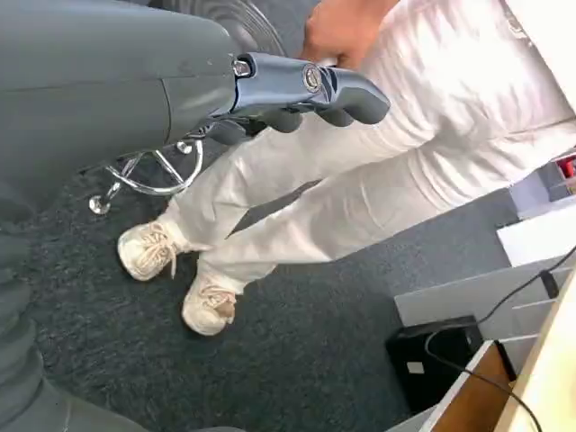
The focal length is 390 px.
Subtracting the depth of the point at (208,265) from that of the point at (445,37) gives -48.5 centimeters.
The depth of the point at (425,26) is 42.2 centimeters.
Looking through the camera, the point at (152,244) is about 82.7 centimeters away.
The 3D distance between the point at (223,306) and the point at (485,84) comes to 70.9 centimeters.
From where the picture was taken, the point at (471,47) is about 40.9 centimeters away.
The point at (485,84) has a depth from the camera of 41.5 centimeters.
